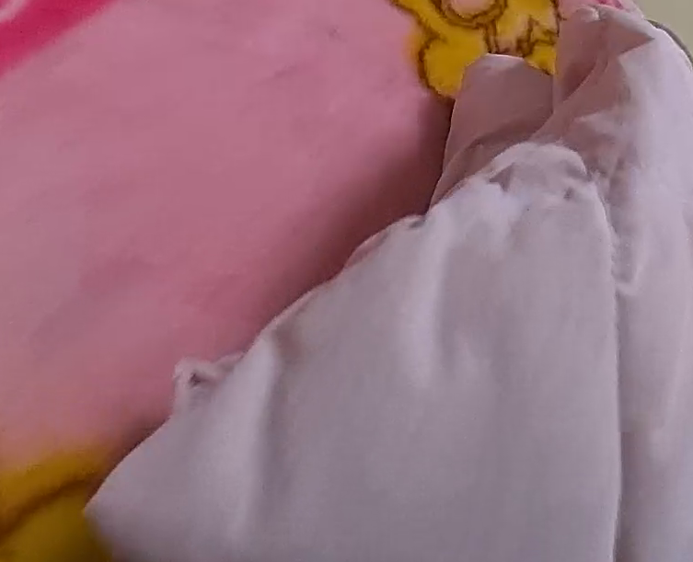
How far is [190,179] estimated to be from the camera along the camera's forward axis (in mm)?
162

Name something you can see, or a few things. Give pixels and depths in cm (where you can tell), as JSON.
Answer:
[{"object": "pale pink quilted jacket", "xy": [514, 418]}, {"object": "pink fleece blanket", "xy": [100, 170], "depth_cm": 14.7}]

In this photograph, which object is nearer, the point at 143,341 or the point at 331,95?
the point at 143,341

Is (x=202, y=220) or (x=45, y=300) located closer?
(x=45, y=300)

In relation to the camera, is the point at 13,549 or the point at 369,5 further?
the point at 369,5

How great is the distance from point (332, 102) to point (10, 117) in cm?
11.4

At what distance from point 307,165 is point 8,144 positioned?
0.10 metres

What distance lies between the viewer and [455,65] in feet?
0.83

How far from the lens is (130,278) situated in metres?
0.14

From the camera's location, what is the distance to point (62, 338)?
0.13 metres

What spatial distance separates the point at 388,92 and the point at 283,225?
0.09 meters

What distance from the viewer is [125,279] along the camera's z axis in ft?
0.46

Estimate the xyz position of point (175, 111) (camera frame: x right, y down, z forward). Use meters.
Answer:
(-0.055, -0.053, 0.167)

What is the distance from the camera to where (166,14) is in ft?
0.58

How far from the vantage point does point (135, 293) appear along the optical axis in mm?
141

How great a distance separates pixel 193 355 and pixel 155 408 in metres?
0.02

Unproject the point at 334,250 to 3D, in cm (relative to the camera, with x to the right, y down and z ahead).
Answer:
(-0.4, -1.0, 18.0)

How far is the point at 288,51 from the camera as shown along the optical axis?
0.20m
